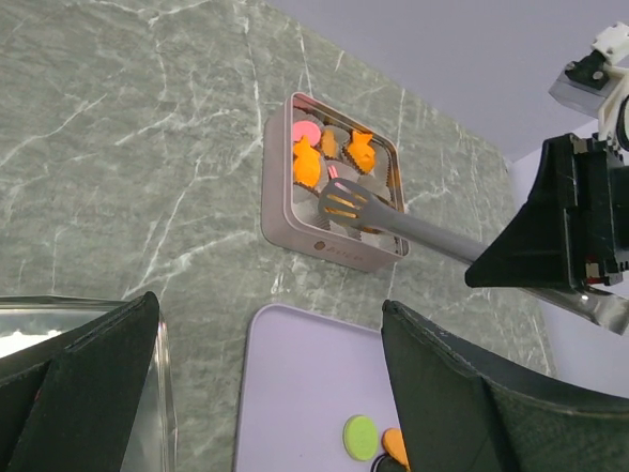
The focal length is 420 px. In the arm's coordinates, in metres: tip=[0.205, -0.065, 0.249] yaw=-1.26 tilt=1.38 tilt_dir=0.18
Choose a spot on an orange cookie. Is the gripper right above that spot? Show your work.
Orange cookie: pixel (392, 439)
Where the gripper would land: (104, 387)
Error right in the picture ~ 0.305 m
Error up in the picture ~ -0.027 m
Picture right, in the arm's axes = (cos(yaw), sin(yaw)) = (cos(-1.26), sin(-1.26)) = (0.306, -0.952)
Picture up, in the arm's axes = (-sin(yaw), cos(yaw)) = (0.952, 0.306)
Move = error right * picture right + error up * picture up = 0.305 * (0.306, -0.952) + (-0.027) * (0.952, 0.306) = (0.068, -0.299) m
Target = tip + move = (0.205, -0.065) + (0.068, -0.299) = (0.273, -0.364) m
Distance to move = sqrt(0.068**2 + (-0.299)**2) = 0.307 m
Lined up (within 0.02 m)? 0.307 >= 0.02, so no
